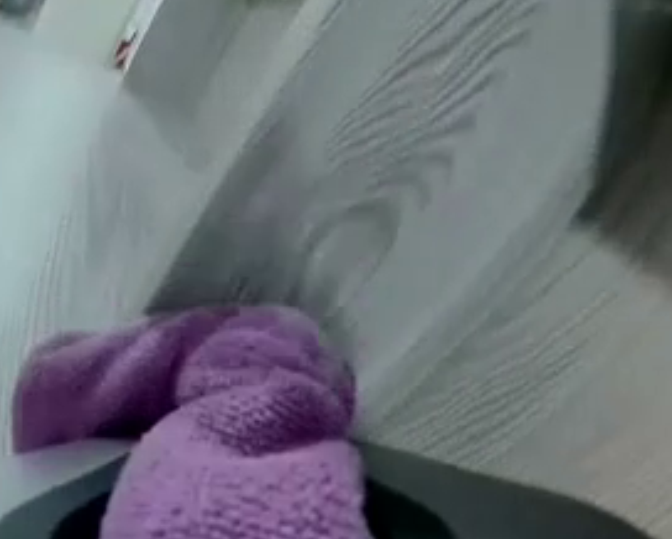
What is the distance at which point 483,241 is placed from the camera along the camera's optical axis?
13.6 cm

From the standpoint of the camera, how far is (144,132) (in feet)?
1.270

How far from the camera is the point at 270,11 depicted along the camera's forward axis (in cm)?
44.2

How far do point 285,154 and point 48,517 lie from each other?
0.305 ft

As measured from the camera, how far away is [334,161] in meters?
0.091

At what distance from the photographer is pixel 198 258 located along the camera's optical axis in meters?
0.091

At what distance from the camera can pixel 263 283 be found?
0.343 feet

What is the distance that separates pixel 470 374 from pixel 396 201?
4.09 inches

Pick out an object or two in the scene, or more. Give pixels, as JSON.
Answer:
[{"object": "cloth", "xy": [221, 505]}, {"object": "pale divider panel", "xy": [438, 114]}]

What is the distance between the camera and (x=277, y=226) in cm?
9.5

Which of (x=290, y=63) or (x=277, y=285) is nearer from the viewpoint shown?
(x=290, y=63)

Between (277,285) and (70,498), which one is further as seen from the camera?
(277,285)

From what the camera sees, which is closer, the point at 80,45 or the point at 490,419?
the point at 490,419

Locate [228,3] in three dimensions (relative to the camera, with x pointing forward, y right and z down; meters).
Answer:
(0.493, -0.156, -0.431)

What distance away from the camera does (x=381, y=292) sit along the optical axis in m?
0.129

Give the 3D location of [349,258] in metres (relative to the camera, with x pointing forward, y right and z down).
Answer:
(0.113, 0.004, -0.003)

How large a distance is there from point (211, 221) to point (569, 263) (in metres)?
0.149

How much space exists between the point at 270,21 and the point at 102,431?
1.691 feet
